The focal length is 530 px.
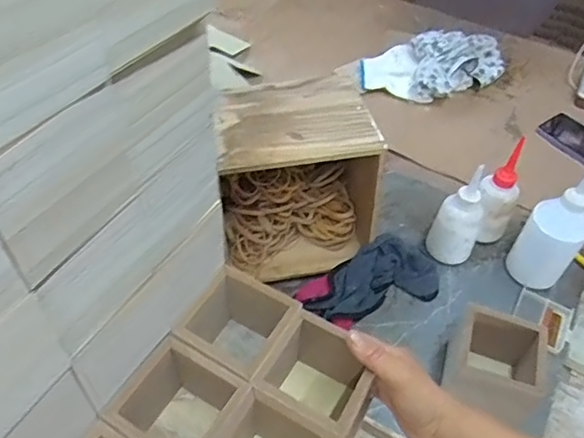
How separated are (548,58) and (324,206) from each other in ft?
2.18

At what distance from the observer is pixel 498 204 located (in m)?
0.71

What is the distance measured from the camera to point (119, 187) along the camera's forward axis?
0.33m

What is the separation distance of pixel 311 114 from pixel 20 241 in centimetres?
42.2

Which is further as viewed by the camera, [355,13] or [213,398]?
[355,13]

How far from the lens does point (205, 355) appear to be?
0.46m

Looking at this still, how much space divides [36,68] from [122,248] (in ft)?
0.49

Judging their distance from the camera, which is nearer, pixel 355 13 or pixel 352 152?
pixel 352 152

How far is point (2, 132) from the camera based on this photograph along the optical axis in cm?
23.4

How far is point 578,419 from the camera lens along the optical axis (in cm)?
63.4

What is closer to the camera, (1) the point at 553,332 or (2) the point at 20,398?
(2) the point at 20,398

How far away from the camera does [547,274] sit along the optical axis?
28.03 inches

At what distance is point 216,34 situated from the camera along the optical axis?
3.561 ft

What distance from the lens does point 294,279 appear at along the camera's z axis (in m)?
0.73

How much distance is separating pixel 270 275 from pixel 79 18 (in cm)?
51.3

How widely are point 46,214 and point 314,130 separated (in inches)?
15.03

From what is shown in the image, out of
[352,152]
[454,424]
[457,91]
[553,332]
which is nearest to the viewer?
[454,424]

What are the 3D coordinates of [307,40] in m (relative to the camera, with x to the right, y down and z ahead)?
(0.032, -0.361, 1.082)

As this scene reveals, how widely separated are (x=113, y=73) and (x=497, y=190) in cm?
58.0

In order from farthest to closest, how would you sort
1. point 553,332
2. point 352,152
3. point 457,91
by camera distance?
point 457,91 > point 553,332 > point 352,152

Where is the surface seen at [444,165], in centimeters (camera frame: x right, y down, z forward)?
(28.5, -10.0, 100.0)

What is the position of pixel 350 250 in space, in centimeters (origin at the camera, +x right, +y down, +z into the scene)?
(8.3, 4.5, 75.0)

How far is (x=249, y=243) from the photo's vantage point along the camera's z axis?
69.5cm
